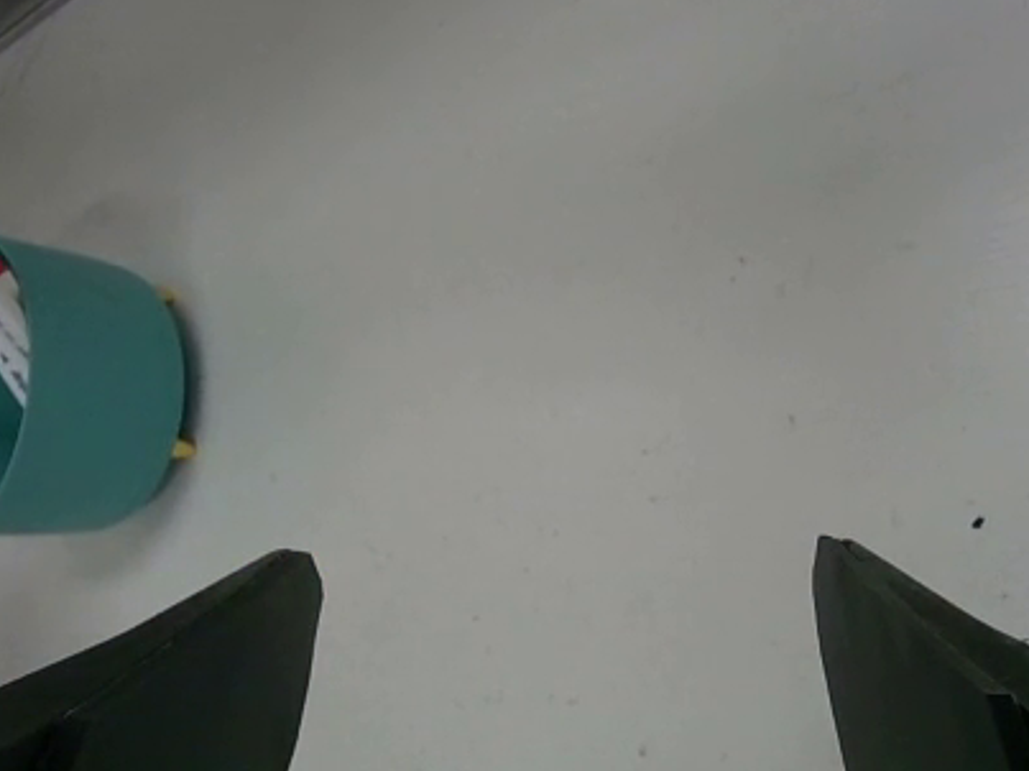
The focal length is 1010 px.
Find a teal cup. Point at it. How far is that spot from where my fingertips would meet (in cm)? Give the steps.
Where the fingertips would meet: pixel (564, 566), depth ≈ 14.9 cm
Teal cup: pixel (65, 460), depth ≈ 46.2 cm
Forward = object depth - fingertip depth = 46.2 - 14.9 = 31.3 cm
Right of the fingertips ≈ -24.1 cm
Down from the fingertips ≈ -0.8 cm
Distance = sqrt(forward^2 + right^2 + down^2) = sqrt(31.3^2 + (-24.1)^2 + (-0.8)^2) = 39.5 cm
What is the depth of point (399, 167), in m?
0.453
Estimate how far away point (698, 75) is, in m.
0.366
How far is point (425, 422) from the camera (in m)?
0.432
